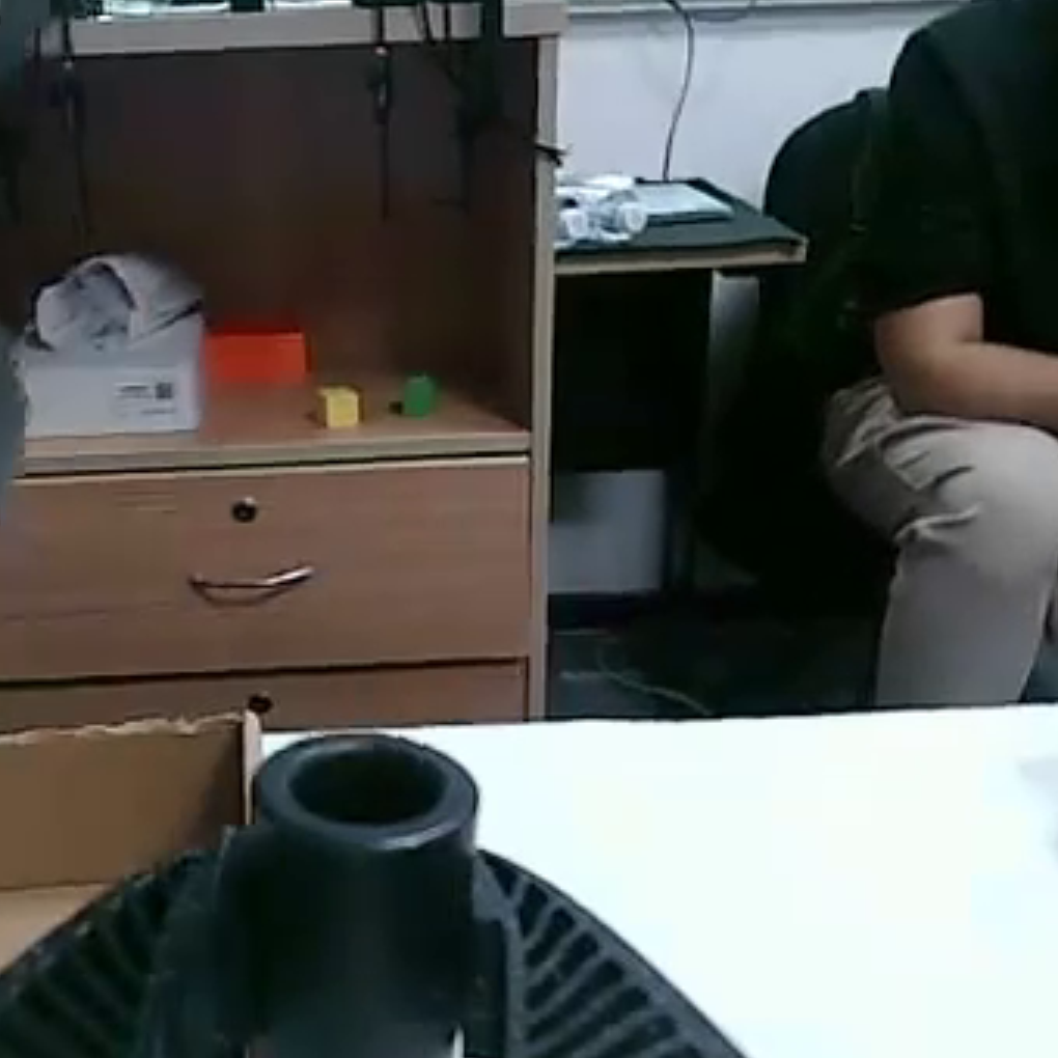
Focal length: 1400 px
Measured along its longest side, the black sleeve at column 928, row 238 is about 0.24 meters.
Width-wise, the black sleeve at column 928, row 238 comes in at 0.10 meters.
